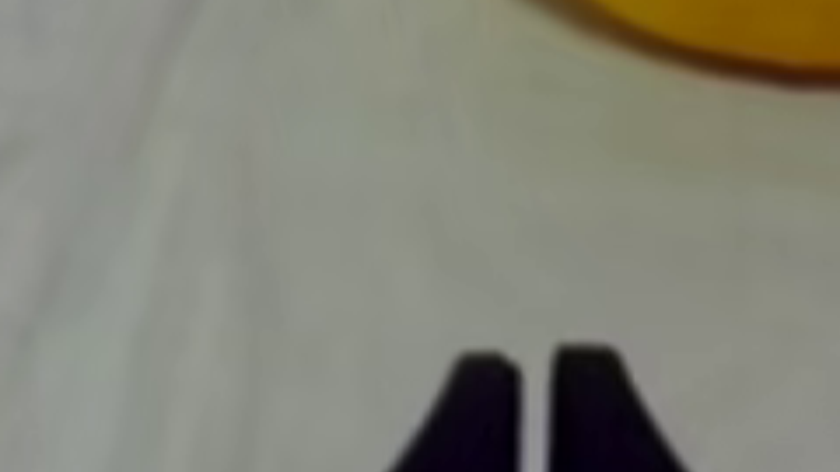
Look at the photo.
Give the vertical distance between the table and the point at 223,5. 0 inches
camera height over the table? 10 inches
